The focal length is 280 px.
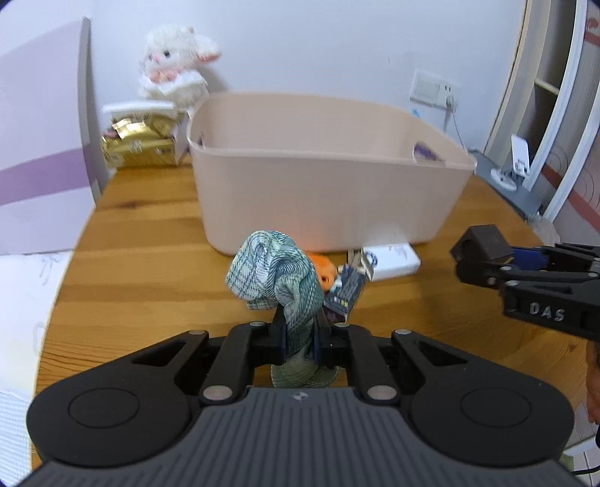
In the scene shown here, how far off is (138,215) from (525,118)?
115.8 centimetres

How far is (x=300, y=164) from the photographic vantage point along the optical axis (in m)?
0.198

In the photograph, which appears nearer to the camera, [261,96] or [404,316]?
[404,316]

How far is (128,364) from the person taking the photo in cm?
6.4

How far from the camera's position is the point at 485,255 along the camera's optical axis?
16.9cm

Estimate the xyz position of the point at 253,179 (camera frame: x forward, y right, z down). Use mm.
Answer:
(202, -36, -48)

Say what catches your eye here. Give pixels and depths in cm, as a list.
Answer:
- wooden table [150,270]: 24.8 cm
- bunched green plaid cloth [276,275]: 12.8 cm
- white box [394,260]: 27.6 cm

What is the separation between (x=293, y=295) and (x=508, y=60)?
3.349ft

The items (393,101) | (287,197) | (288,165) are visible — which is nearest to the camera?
(288,165)

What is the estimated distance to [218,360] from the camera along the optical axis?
7.5cm

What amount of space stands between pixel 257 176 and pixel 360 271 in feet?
0.458

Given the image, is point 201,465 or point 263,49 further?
point 263,49

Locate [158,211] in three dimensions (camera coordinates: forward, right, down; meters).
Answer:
(0.314, -0.176, -0.042)

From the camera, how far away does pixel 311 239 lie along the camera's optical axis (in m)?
0.263

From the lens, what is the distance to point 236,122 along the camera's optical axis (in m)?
0.345

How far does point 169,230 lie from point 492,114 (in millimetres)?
1002

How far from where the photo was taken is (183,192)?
34.7 centimetres

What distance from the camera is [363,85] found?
59.6 centimetres
